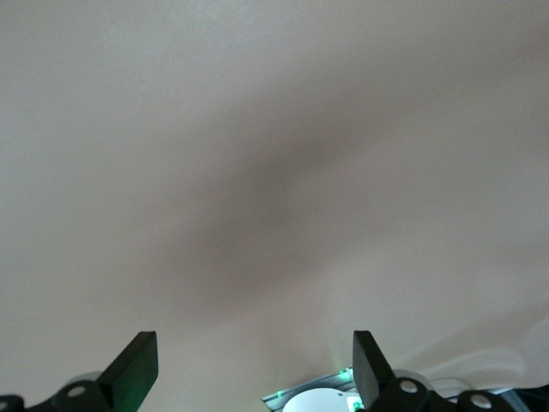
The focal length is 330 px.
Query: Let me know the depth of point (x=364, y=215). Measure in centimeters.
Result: Depth: 50.2 cm.
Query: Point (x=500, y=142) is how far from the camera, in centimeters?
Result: Depth: 47.0 cm.
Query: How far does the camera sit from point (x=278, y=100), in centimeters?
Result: 42.0 cm from the camera.
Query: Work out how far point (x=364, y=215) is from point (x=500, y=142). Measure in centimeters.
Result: Close to 21.7 cm.
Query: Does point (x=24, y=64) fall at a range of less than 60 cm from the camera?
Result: Yes.
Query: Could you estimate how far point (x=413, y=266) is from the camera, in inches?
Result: The depth is 21.7 in.
